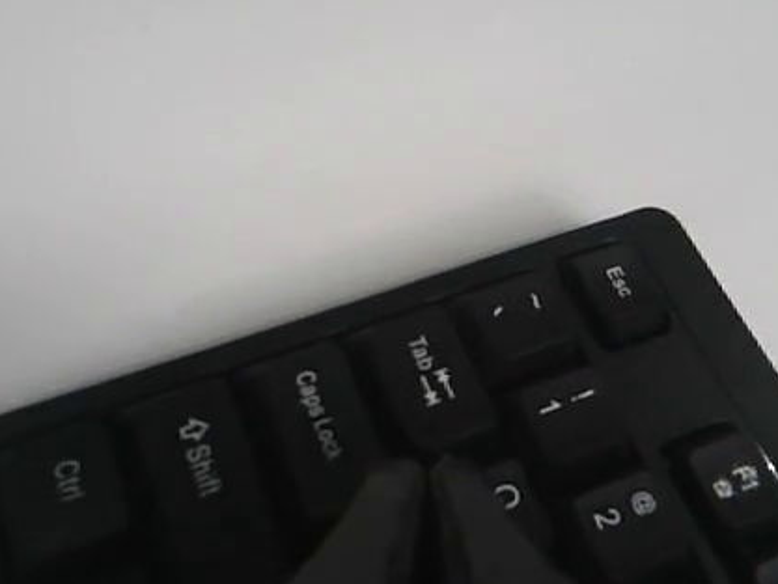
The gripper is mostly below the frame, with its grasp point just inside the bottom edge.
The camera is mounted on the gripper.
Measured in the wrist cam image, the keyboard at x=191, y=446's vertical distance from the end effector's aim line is 7 millimeters up.
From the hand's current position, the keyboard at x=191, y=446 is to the left.
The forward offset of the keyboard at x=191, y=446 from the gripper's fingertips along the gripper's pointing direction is 22 millimeters.
